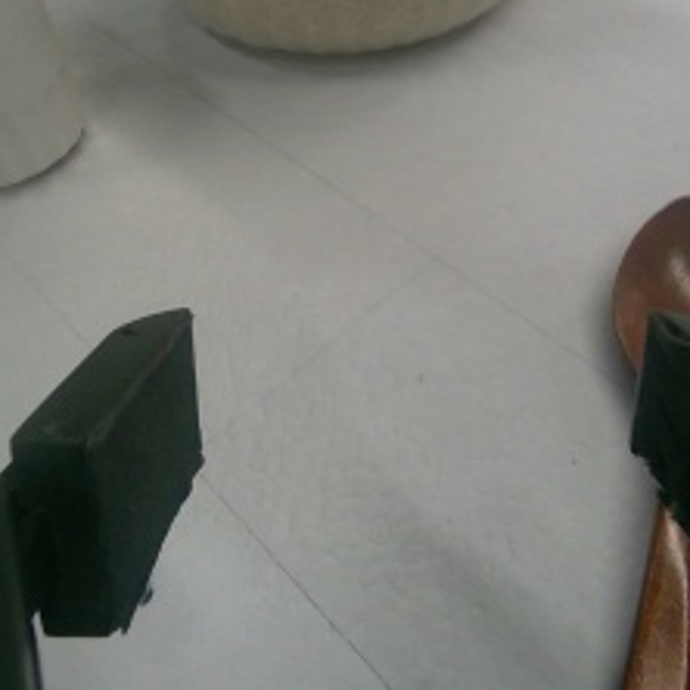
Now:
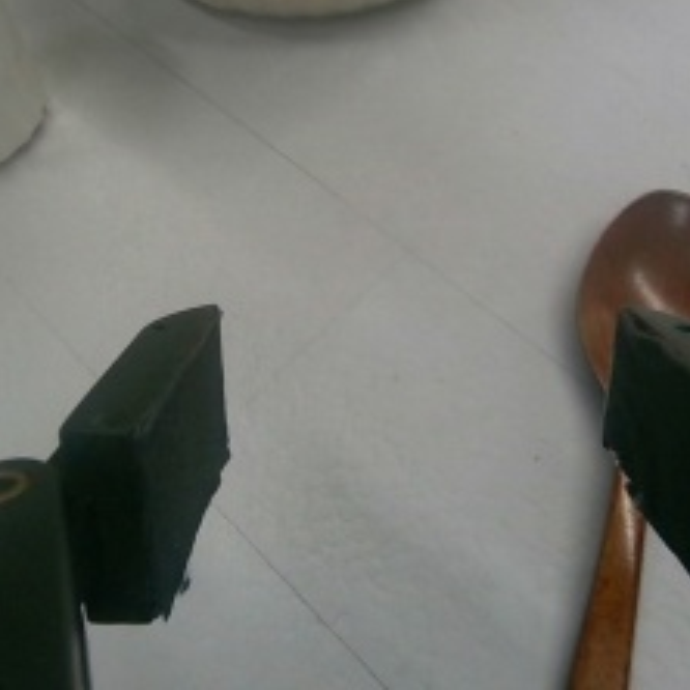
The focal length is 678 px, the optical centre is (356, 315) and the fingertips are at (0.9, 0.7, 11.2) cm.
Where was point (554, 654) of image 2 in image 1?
[600, 671]
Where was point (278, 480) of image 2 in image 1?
[293, 477]
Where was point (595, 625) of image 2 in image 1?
[647, 636]
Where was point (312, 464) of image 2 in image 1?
[330, 462]
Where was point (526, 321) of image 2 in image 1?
[558, 325]
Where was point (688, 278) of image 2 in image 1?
out of view
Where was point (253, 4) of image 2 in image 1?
[288, 39]
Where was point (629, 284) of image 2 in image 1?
[666, 287]
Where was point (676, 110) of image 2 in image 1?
out of view
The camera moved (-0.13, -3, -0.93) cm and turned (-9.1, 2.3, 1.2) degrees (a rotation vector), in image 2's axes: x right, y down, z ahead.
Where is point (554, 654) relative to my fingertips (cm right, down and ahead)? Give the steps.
Same point in image 1: (600, 671)
Lens distortion: small
Corrected for the turn = (600, 671) rotated by (9.1, -2.3, -1.2) degrees = (561, 535)
Disparity in y = 535 − 654 = -119 px
Pixels from centre = 535 − 315 = 220 px
Depth = (focal length × move down − pixels from centre × move ahead) / disparity = (678 × (-3) − 220 × (-0.93)) / (-119) = (-2034 − (-204.6)) / (-119) = -1829.4 / (-119) = 15.4 cm
Right of the camera = (x − centre x) × depth / focal length = (554 − 356) × 15.4 / 678 = 4.5 cm
Down from the camera = (y − centre y) × depth / focal length = (654 − 315) × 15.4 / 678 = 7.7 cm
From the fingertips = (right, down, depth) − fingertips = (4.5, 7.7, 15.4) − (0.9, 0.7, 11.2) = (3.6, 7.0, 4.2) cm
Would the fingertips close on that exact spot? no
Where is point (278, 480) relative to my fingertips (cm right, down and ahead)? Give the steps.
Same point in image 1: (293, 477)
Lens distortion: small
Corrected for the turn = (293, 477) rotated by (9.1, -2.3, -1.2) degrees = (270, 368)
Disparity in y = 368 − 480 = -112 px
Pixels from centre = 368 − 315 = 53 px
Depth = (focal length × move down − pixels from centre × move ahead) / disparity = (678 × (-3) − 53 × (-0.93)) / (-112) = (-2034 − (-49.29)) / (-112) = -1984.71 / (-112) = 17.7 cm
Right of the camera = (x − centre x) × depth / focal length = (278 − 356) × 17.7 / 678 = -2.0 cm
Down from the camera = (y − centre y) × depth / focal length = (480 − 315) × 17.7 / 678 = 4.3 cm
From the fingertips = (right, down, depth) − fingertips = (-2.0, 4.3, 17.7) − (0.9, 0.7, 11.2) = (-2.9, 3.6, 6.5) cm
Would the fingertips close on that exact spot? no
